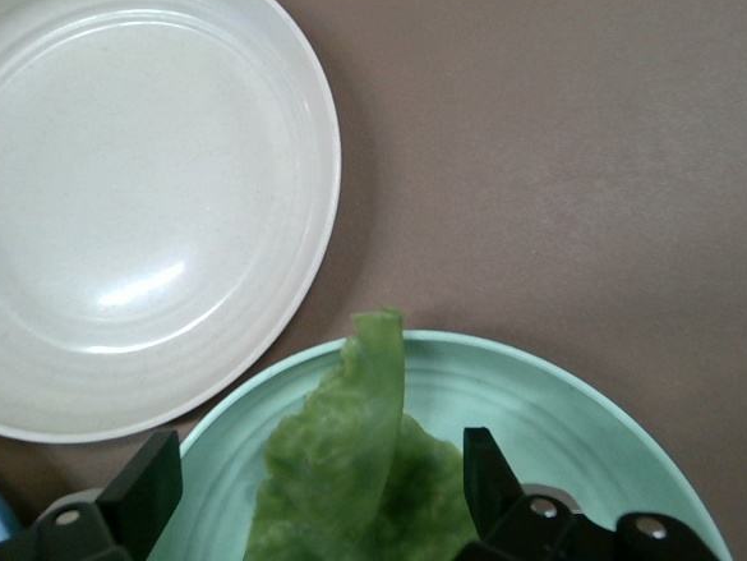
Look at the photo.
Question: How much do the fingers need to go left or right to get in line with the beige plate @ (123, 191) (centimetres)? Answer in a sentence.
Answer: The horizontal offset in the image from the tool tip to the beige plate @ (123, 191) is 8.7 centimetres to the left.

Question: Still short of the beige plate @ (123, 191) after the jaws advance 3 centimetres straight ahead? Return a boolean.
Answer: True

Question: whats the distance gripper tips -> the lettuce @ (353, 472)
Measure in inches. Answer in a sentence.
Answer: The Euclidean distance from the gripper fingertips to the lettuce @ (353, 472) is 0.6 inches.

